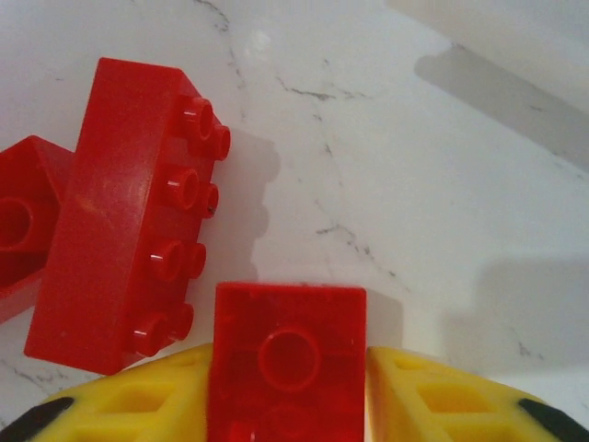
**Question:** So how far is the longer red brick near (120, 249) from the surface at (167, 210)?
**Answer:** 1.3 centimeters

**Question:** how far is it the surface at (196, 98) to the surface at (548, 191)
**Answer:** 9.3 centimeters

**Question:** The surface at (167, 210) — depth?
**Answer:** 8.0 centimeters

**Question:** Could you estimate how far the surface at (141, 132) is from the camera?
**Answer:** 7.4 centimeters

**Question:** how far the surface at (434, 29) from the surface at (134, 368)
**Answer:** 11.7 centimeters

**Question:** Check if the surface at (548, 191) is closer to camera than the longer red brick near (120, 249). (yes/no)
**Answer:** no

